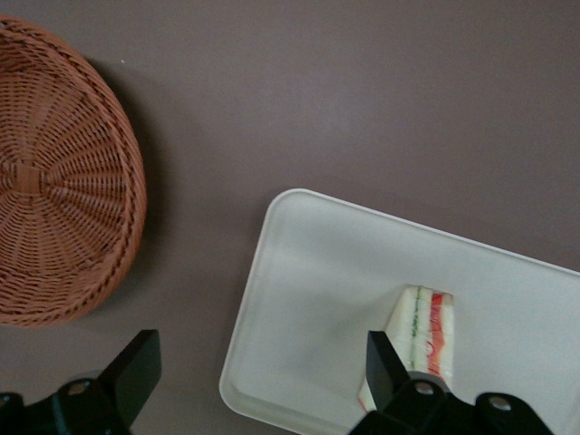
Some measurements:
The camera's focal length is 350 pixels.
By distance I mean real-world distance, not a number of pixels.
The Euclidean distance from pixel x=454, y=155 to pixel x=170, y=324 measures 34.9 centimeters.
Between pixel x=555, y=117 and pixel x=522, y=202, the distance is 8.1 centimeters.
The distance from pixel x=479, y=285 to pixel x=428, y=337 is 8.2 centimeters.
